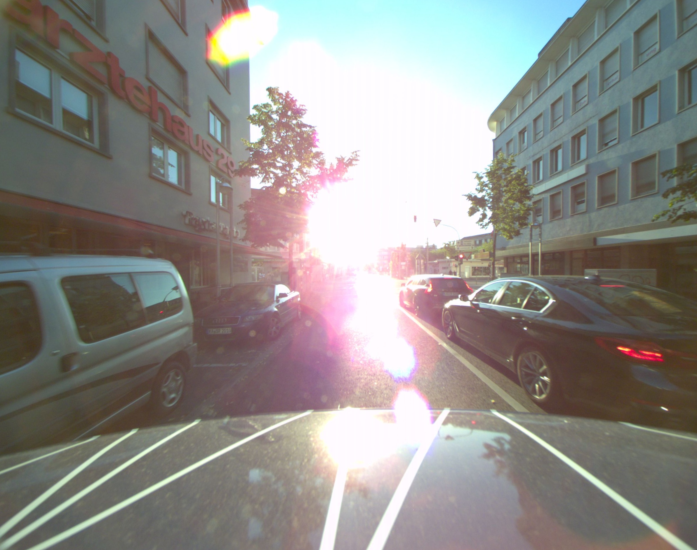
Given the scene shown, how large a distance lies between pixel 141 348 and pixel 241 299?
4.35m

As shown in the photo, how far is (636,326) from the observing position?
2627mm

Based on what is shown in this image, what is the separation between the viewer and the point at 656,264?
12.4m

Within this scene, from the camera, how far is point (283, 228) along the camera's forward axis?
12.5 metres

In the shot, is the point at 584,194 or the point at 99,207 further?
the point at 584,194

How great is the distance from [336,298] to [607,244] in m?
14.2

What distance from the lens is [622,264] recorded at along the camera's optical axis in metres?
12.7

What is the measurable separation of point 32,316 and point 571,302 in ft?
15.7

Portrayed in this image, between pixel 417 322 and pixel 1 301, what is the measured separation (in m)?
8.31

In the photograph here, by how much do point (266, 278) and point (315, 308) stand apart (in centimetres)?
2974

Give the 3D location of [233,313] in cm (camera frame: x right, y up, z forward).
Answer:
(-255, -86, 596)

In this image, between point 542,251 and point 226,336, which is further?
point 542,251

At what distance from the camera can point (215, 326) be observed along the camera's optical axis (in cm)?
548

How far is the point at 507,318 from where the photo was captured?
156 inches

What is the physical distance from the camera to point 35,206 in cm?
564

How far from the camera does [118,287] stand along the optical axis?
8.58 ft

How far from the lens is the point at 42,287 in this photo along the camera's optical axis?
2.00 metres

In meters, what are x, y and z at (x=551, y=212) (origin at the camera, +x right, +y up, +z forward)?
(13.86, 4.28, 17.69)

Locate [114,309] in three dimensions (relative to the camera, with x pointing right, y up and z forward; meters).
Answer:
(-2.11, -0.31, 2.47)

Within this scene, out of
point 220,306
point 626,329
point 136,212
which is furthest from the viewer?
point 136,212

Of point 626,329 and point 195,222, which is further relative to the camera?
point 195,222

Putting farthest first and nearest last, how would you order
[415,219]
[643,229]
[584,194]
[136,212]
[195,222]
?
1. [415,219]
2. [584,194]
3. [643,229]
4. [195,222]
5. [136,212]

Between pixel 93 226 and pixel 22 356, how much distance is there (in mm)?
5324
